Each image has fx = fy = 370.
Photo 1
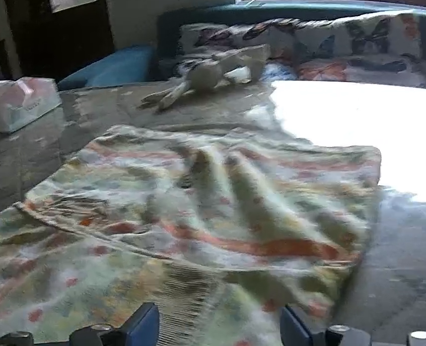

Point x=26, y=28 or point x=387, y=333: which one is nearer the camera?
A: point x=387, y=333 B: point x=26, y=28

A

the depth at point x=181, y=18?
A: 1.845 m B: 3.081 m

A

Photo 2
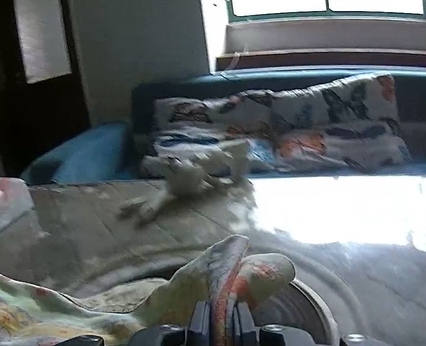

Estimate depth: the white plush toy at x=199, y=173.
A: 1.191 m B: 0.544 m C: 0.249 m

B

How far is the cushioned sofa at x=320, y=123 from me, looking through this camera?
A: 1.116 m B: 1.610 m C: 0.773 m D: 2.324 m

B

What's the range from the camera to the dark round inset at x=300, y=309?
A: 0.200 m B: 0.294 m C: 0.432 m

B

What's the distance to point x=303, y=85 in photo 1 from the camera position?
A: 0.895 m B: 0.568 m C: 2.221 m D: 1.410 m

B

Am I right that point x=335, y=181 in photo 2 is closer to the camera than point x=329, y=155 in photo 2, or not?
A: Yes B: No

A

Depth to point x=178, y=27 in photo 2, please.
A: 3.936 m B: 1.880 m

B

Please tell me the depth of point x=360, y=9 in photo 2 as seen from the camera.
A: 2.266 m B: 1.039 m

A

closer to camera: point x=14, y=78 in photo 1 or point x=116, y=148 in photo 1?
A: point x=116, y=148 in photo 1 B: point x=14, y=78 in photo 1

A

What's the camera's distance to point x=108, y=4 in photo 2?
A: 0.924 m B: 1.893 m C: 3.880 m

B

